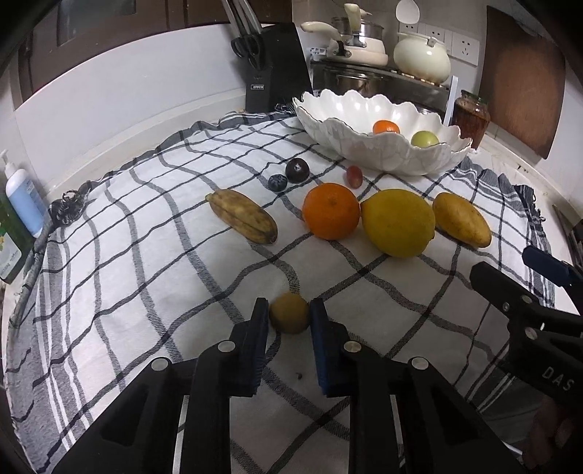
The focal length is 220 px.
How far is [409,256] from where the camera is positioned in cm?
15.8

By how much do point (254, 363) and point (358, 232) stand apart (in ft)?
0.513

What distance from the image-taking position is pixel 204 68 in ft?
1.174

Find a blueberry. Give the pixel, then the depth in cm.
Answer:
[278,182], 23.4 cm

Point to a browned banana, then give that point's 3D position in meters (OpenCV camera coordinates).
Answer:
(242,215), at (-0.038, -0.026, 0.180)

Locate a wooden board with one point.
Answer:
(521, 80)

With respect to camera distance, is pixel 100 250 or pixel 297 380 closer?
pixel 297 380

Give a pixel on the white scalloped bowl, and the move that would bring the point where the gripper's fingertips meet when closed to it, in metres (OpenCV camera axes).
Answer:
(364, 146), offset (0.084, -0.147, 0.091)

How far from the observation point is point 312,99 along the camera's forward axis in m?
0.338

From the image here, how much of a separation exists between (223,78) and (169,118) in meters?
0.166

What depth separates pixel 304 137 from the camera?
1.128ft

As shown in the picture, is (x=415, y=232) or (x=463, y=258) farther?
(x=463, y=258)

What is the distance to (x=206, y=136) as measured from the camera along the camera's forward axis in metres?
0.369

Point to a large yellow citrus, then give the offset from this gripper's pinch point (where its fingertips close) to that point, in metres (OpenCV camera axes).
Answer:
[399,222], offset (0.080, -0.053, 0.018)

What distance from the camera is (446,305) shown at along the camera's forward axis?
0.472 feet

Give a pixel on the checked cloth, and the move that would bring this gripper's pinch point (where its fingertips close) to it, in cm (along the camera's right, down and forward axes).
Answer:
[146, 274], offset (-12.7, -1.1, 3.9)

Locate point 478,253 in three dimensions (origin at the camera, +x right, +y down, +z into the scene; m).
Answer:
(0.203, 0.006, 0.178)

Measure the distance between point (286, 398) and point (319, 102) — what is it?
432mm

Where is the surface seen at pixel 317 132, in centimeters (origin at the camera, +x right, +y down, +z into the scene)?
(3.6, -14.6, 25.6)

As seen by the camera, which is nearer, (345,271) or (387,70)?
(345,271)

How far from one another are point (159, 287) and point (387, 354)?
7.02 inches

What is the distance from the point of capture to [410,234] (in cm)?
14.7

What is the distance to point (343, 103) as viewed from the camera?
369 millimetres
